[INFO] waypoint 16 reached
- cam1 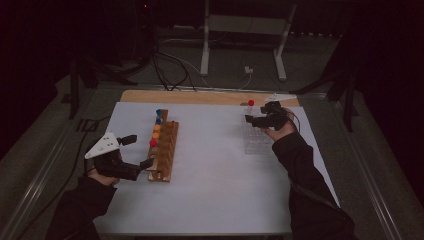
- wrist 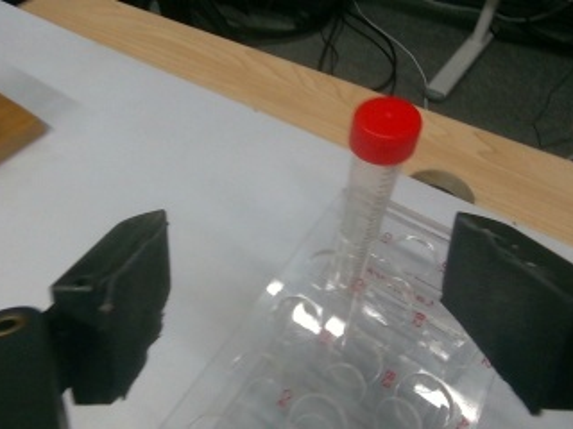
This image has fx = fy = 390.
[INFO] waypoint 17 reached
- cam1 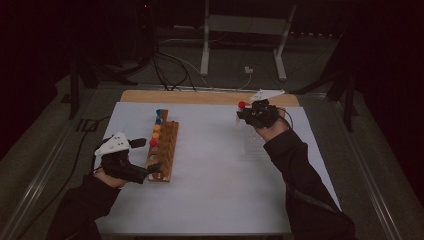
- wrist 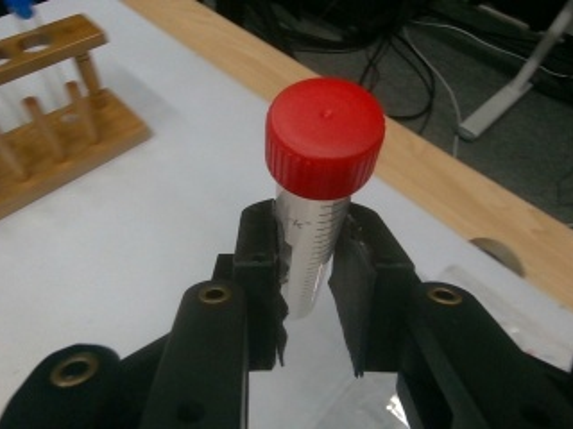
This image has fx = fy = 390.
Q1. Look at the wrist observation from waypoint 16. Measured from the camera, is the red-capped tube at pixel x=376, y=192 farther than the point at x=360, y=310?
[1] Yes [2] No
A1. [2] No

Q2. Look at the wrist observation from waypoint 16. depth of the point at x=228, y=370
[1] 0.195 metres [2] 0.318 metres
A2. [1] 0.195 metres

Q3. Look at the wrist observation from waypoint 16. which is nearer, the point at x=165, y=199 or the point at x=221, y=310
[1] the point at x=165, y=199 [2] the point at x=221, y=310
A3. [2] the point at x=221, y=310

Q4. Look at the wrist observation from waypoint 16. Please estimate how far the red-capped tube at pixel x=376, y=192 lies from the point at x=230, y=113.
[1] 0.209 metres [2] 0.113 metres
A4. [1] 0.209 metres

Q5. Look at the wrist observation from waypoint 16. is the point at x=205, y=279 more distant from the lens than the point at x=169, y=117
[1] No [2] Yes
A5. [1] No

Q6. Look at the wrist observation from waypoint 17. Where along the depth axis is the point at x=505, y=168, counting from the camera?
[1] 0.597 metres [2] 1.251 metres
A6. [2] 1.251 metres

